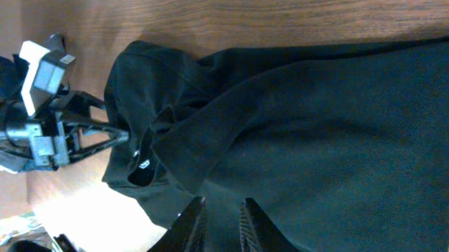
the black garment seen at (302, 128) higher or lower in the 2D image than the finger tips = higher
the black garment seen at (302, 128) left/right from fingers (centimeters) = right by 6.6
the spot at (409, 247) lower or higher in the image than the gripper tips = lower
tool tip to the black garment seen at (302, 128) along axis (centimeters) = 10.0
